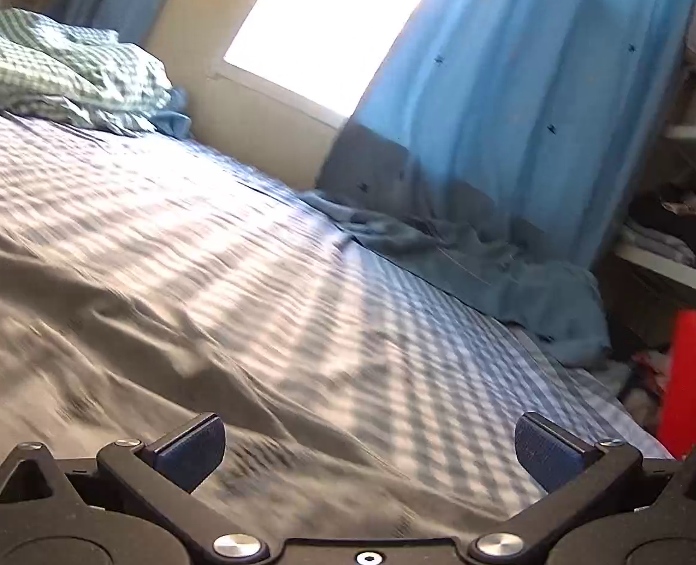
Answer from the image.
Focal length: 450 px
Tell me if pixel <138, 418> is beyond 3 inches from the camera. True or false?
true
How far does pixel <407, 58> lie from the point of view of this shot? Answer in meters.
The depth is 1.327 meters.
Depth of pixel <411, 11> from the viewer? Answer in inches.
Pixel <411, 11> sits about 49.6 inches away.
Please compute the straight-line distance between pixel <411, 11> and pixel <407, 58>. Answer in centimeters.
Roughly 16.6 centimeters in a straight line.
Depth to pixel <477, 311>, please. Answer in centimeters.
101.1 centimeters from the camera.
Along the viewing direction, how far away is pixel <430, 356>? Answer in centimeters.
52.8 centimeters from the camera.
